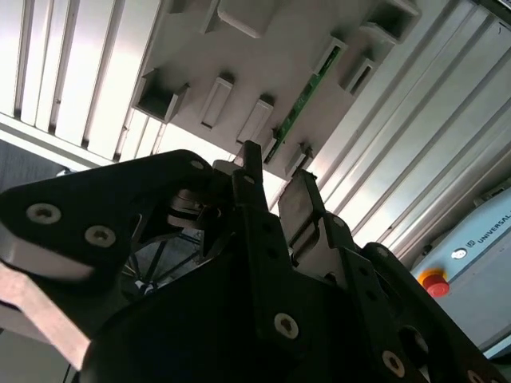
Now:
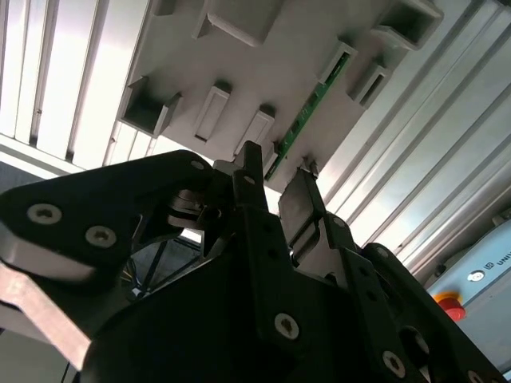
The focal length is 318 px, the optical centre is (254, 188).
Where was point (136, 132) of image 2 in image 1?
[148, 118]
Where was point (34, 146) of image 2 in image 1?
[53, 134]
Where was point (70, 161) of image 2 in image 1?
[85, 148]
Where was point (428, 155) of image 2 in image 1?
[414, 141]
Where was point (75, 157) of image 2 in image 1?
[90, 144]
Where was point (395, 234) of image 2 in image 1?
[385, 216]
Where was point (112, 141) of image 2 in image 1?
[125, 129]
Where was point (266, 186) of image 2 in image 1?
[266, 170]
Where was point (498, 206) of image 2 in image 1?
[478, 189]
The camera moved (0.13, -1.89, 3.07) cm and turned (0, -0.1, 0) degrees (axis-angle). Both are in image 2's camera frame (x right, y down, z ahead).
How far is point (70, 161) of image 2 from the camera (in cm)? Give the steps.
Same point in image 1: (85, 148)
Lens distortion: small
Corrected for the turn = (85, 148) rotated by (0, 0.1, 0) degrees = (86, 148)
Disparity in x = 86 - 70 = 16 px
Pixels from centre = 86 - 254 = -168 px
Depth = (focal length × move right - pixels from centre × move ahead) / disparity = (318 × 0.13 - (-168) × 3.07) / 16 = (41.34 - (-515.76)) / 16 = 557.1 / 16 = 34.8 cm
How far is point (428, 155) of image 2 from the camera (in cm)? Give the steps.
Same point in image 1: (414, 141)
Lens distortion: small
Corrected for the turn = (414, 141) rotated by (0, 0.1, 0) degrees = (415, 141)
Disparity in y = 141 - 155 = -14 px
Pixels from centre = 141 - 188 = -47 px
Depth = (focal length × move down - pixels from centre × move ahead) / disparity = (318 × (-1.89) - (-47) × 3.07) / (-14) = (-601.02 - (-144.29)) / (-14) = -456.73 / (-14) = 32.6 cm
